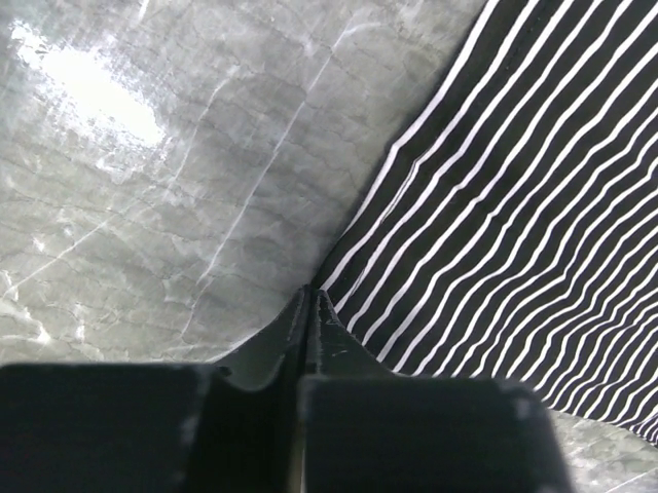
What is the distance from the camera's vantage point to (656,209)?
16.6cm

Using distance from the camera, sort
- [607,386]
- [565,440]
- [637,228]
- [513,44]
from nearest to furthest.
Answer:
1. [513,44]
2. [637,228]
3. [607,386]
4. [565,440]

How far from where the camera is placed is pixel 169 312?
0.144m

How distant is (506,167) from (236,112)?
0.094m

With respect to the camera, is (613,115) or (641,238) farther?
(641,238)

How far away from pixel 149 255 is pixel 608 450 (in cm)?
30.4

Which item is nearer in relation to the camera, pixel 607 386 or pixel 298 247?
pixel 298 247

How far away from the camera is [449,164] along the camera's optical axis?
0.137 meters

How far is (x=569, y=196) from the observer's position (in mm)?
154

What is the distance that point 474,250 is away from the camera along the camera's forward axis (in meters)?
0.156

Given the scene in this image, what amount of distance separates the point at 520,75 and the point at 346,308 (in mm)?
100

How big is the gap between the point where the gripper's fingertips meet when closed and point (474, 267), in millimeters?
66

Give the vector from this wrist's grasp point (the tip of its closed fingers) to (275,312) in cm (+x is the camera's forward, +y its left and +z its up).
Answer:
(0.4, 1.4, -0.7)

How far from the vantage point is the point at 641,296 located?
0.191m

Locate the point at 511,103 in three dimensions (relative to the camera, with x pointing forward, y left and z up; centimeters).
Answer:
(13.1, -6.1, 4.8)

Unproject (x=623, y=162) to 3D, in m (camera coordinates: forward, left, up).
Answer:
(0.152, -0.113, 0.033)

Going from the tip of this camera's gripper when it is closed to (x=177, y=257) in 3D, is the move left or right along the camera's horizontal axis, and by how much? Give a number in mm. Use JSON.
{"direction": "left", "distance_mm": 44}

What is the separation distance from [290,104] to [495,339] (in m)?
0.138

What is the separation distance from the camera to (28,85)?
10.3 centimetres

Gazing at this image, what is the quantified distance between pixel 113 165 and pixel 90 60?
0.028 m

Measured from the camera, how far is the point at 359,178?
0.134 meters

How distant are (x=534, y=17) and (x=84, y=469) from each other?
0.148 metres

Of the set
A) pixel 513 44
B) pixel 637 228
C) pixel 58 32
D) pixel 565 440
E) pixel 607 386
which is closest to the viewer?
pixel 58 32

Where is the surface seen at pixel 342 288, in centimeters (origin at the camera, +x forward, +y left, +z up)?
(15.3, -0.6, -1.5)

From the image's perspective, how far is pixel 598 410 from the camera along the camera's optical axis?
0.232m

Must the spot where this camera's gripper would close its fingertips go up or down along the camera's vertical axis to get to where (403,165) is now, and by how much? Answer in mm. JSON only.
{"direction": "up", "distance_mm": 46}

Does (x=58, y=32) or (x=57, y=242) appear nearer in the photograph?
(x=58, y=32)
